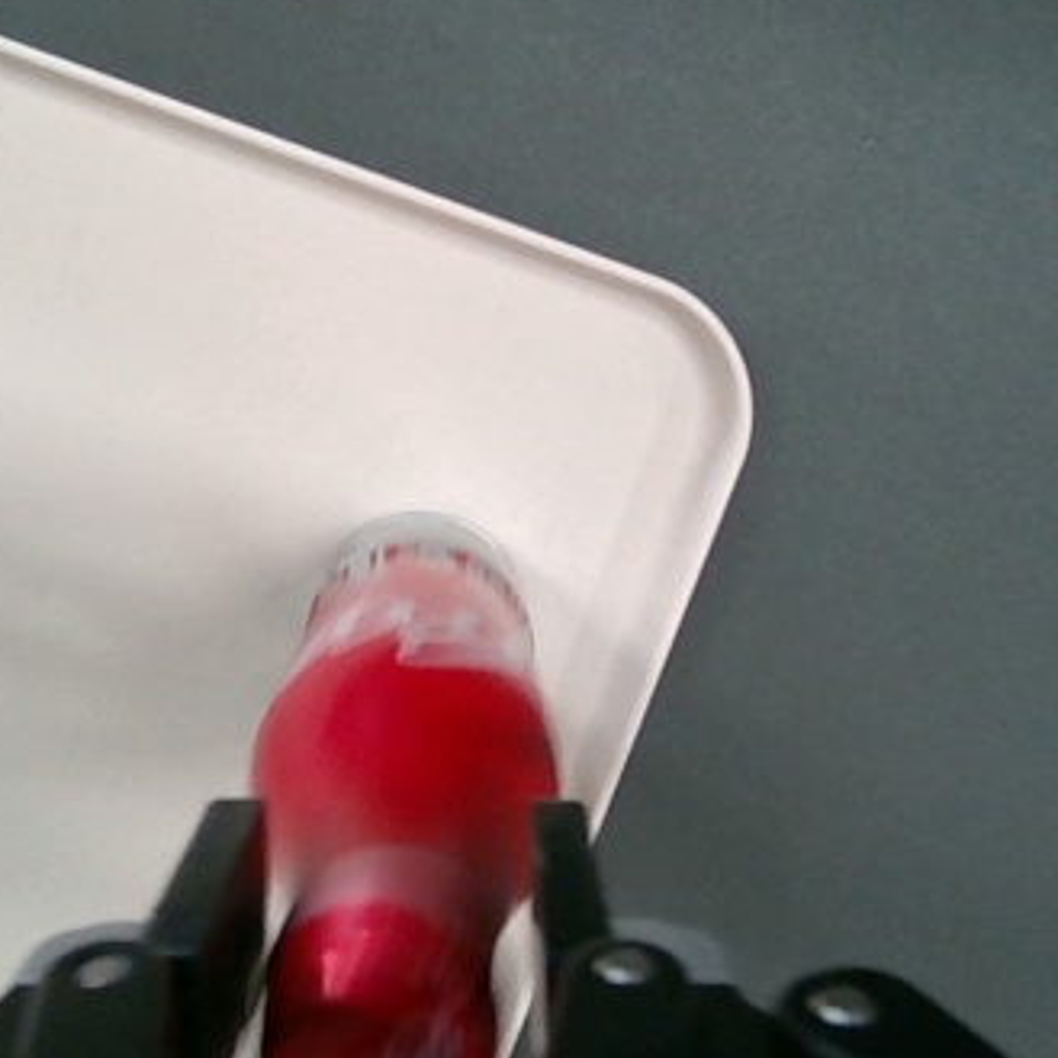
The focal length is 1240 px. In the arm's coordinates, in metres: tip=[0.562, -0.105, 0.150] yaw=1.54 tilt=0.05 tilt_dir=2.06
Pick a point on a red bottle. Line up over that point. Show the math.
Red bottle: pixel (403, 815)
Spot straight below the gripper: (377, 868)
Error right in the picture ≈ 0.004 m
Error up in the picture ≈ 0.008 m
Picture right, in the arm's axes = (cos(yaw), sin(yaw)) = (cos(1.54), sin(1.54)) = (0.031, 1.000)
Picture up, in the arm's axes = (-sin(yaw), cos(yaw)) = (-1.000, 0.031)
Move = error right × picture right + error up × picture up = 0.004 × (0.031, 1.000) + 0.008 × (-1.000, 0.031) = (-0.008, 0.004) m
New position = tip + move = (0.562, -0.105) + (-0.008, 0.004) = (0.554, -0.101) m
Length of the move = √((-0.008)² + 0.004²) = 0.009 m
Lined up already (within 0.02 m)? 0.009 < 0.02, so yes
